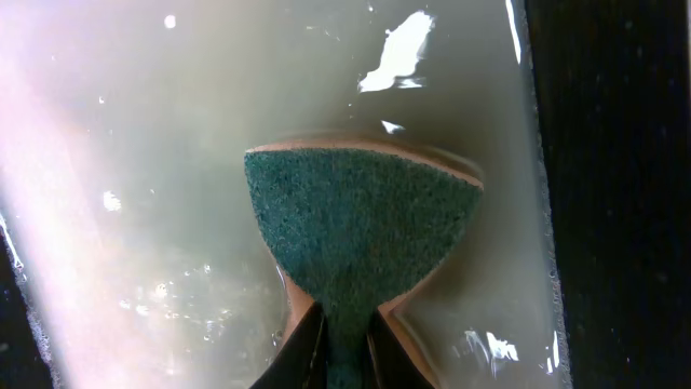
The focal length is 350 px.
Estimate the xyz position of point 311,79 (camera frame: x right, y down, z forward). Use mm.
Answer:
(-9, -32, 97)

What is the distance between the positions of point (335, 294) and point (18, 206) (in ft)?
0.360

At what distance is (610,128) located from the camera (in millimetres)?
70

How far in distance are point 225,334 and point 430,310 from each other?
0.067 metres

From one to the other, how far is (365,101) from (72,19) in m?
0.087

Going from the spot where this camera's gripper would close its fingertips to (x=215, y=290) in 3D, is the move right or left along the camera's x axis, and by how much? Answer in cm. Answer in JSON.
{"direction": "left", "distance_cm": 4.1}

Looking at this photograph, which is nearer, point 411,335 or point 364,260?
point 364,260

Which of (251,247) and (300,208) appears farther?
(251,247)

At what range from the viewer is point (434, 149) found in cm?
9.8

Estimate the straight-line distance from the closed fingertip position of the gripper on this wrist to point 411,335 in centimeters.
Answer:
2.7

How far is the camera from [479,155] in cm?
9.7

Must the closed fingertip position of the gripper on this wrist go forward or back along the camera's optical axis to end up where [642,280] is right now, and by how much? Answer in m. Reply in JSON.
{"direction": "back", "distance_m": 0.025}

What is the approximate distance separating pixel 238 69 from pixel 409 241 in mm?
67

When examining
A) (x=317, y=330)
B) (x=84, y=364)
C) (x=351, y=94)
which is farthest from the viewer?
(x=84, y=364)

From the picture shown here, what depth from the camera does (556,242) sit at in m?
0.098

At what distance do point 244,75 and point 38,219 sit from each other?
8.5 cm

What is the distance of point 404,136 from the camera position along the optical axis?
0.098 m

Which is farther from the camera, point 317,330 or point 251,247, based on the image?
point 251,247

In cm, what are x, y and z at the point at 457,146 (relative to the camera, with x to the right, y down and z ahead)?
(3.2, -1.3, 9.7)

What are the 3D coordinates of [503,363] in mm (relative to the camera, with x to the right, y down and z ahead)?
(50, 53, 108)

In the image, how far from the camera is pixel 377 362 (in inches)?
2.46

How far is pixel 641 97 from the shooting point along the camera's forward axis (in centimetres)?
6.2

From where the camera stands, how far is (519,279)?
4.04 inches

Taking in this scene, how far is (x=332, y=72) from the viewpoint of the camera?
3.81 inches

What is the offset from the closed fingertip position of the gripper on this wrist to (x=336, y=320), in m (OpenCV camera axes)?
(-0.001, -0.004, -0.009)

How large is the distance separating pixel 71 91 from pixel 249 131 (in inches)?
2.20

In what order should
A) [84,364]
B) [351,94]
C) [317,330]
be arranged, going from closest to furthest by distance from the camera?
1. [317,330]
2. [351,94]
3. [84,364]
